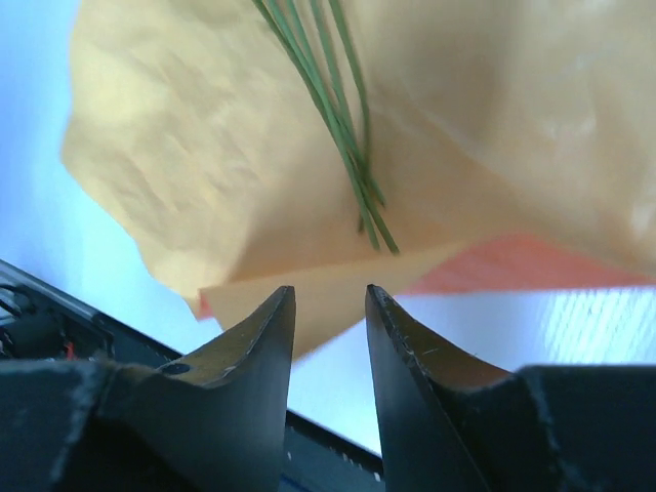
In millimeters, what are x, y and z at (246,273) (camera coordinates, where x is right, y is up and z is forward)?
(-76, -22, 356)

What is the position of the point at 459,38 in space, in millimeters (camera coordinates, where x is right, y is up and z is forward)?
(79, 131, 248)

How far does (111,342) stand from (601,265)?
50.5 centimetres

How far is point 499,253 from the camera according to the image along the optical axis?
26.3cm

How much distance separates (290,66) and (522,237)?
0.209m

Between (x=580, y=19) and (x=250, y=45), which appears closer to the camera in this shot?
(x=580, y=19)

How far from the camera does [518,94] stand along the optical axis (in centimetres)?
24.0

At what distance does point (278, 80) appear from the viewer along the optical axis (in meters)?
0.313

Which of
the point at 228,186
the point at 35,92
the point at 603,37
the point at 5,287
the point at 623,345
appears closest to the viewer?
the point at 603,37

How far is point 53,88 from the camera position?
1.469ft

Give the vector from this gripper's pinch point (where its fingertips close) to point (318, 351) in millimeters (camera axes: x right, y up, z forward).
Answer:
(-11, -71, 196)

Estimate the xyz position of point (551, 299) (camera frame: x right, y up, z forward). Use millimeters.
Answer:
(140, -33, 254)

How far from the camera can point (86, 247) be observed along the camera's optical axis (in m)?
0.473

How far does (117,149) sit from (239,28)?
0.616 ft

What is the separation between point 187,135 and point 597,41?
0.313 metres

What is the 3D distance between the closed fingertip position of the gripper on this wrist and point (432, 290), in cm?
15.8

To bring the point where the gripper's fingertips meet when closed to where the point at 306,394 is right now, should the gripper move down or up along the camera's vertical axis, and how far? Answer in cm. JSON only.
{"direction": "down", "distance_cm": 11.5}

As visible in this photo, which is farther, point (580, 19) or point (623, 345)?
point (623, 345)

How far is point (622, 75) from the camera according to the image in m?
0.214

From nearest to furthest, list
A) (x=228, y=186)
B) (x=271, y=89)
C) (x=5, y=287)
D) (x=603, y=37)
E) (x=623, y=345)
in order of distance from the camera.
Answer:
(x=603, y=37)
(x=623, y=345)
(x=271, y=89)
(x=228, y=186)
(x=5, y=287)

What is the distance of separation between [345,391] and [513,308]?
0.155 m

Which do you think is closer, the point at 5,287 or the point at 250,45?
the point at 250,45

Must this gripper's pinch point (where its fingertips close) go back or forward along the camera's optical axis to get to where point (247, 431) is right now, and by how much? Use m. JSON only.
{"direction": "back", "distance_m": 0.081}

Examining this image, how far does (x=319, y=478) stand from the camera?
37.0 centimetres

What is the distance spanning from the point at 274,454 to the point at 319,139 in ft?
0.818

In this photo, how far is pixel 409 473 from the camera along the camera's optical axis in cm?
7.7

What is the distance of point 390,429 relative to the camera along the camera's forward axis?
0.092 meters
